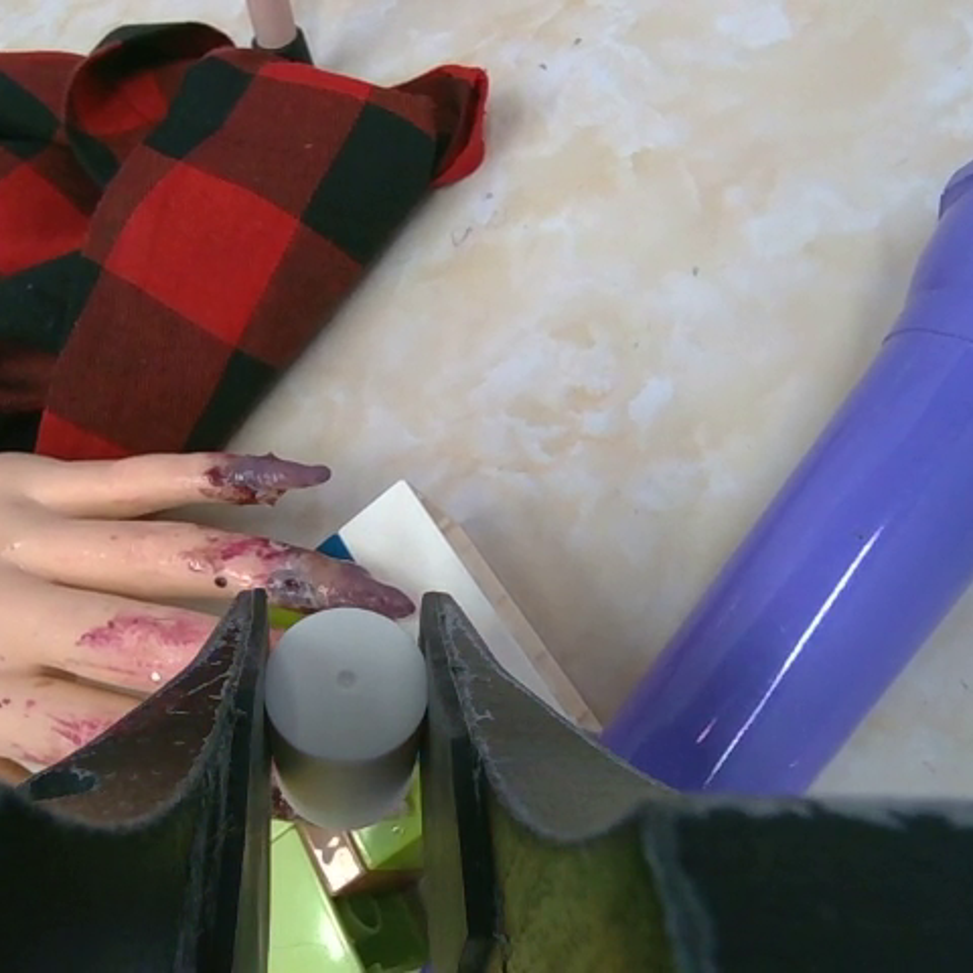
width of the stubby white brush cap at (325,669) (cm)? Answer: Around 1.6 centimetres across.
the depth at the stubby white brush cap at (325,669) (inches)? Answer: Maybe 4.3 inches.
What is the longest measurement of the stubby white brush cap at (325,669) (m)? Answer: My estimate is 0.030 metres.
